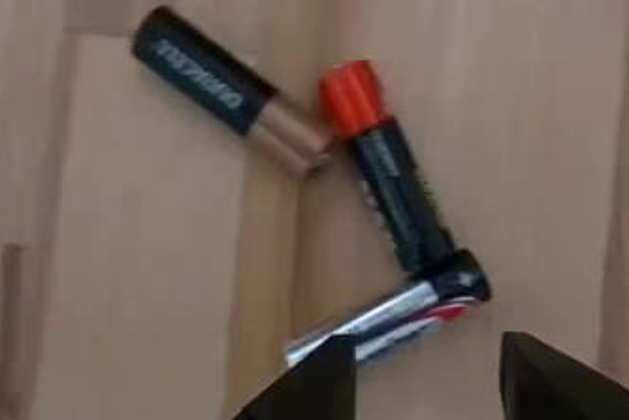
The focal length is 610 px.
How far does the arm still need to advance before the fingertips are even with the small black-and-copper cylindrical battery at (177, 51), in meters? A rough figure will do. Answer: 0.04 meters.
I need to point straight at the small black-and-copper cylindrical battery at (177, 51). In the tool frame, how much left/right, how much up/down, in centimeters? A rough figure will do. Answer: 5 centimeters left, 5 centimeters up.
